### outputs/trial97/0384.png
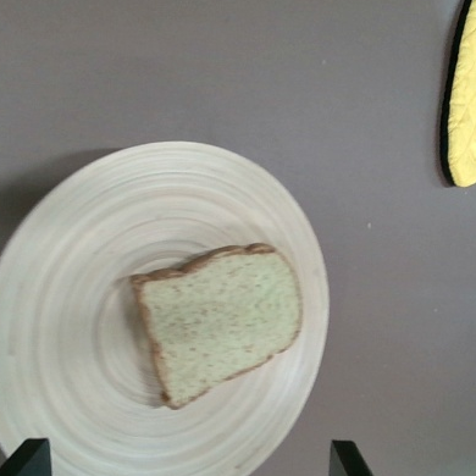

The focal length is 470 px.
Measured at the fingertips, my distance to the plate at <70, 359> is 213 mm.
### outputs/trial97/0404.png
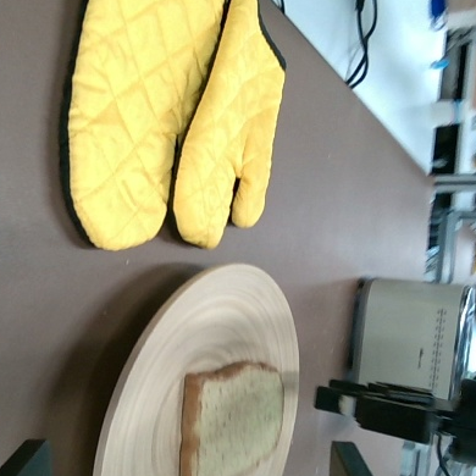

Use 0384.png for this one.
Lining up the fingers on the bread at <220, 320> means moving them 10 mm to the right and 16 mm up.
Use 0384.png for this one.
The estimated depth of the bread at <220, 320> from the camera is 398 mm.
